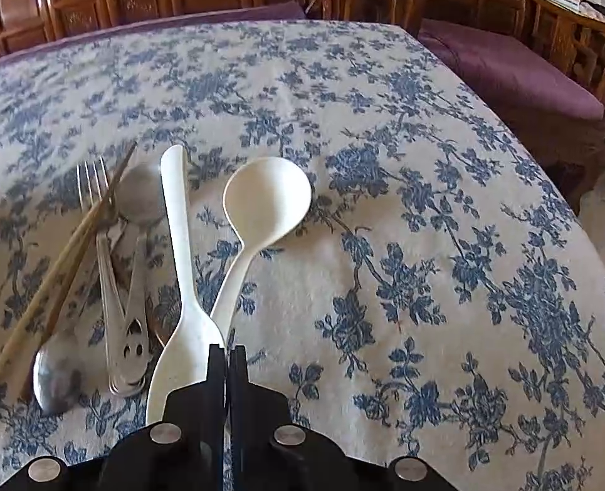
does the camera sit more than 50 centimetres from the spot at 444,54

Yes

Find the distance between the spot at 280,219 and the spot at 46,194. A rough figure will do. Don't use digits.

Twenty centimetres

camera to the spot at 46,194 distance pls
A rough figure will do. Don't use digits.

Twenty-six centimetres

